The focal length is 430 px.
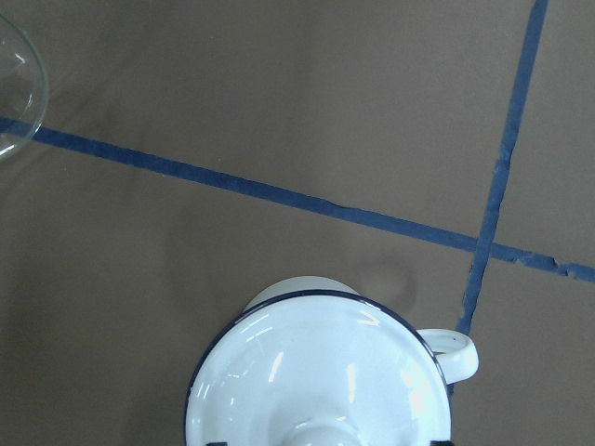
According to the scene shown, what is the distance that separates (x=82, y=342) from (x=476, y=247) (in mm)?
256

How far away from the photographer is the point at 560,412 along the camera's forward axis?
280mm

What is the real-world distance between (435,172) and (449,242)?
0.045m

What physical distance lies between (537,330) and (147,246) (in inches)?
10.05

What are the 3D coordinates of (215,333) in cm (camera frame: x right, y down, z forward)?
(-5.2, 6.8, 27.1)

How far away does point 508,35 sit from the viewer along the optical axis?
0.898 ft

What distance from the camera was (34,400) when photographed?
10.57 inches

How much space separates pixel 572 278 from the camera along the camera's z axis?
0.277 meters

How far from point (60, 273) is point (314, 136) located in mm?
181

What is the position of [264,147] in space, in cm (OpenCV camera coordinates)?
(-2.1, -4.9, 27.2)

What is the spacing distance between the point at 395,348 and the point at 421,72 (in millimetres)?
182

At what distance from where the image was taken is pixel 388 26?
0.273 meters

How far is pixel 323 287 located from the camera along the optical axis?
26.3cm

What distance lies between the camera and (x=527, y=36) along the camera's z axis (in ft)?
0.898

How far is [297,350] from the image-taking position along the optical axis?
6.55 inches

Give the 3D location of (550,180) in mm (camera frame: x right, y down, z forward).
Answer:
(162, -28, 276)

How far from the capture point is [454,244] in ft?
0.903

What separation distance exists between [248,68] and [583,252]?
0.802 feet
